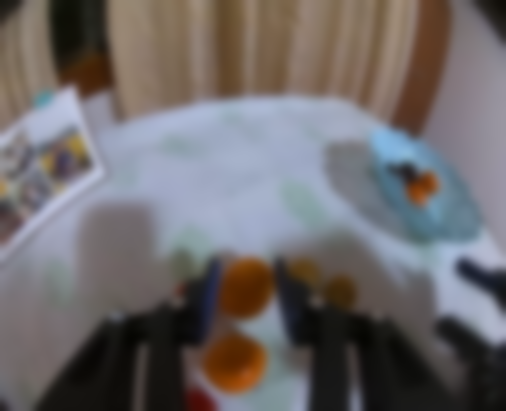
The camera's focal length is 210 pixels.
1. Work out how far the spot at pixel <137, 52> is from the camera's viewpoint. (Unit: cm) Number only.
34.3
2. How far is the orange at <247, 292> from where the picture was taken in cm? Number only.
11.6
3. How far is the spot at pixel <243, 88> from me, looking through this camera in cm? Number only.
50.1
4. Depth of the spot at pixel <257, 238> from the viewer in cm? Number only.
18.1
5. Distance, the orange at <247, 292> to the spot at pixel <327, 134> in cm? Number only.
30.7
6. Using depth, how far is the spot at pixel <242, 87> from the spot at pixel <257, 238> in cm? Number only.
47.8
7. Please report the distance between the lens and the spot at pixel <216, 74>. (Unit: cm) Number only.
53.2
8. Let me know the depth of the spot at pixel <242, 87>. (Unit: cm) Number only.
50.0
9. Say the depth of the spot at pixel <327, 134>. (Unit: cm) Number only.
32.7
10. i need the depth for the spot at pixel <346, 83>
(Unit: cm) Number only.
67.9
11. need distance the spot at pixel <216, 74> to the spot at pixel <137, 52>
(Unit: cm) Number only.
25.8
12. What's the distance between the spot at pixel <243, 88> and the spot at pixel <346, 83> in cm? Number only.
48.8
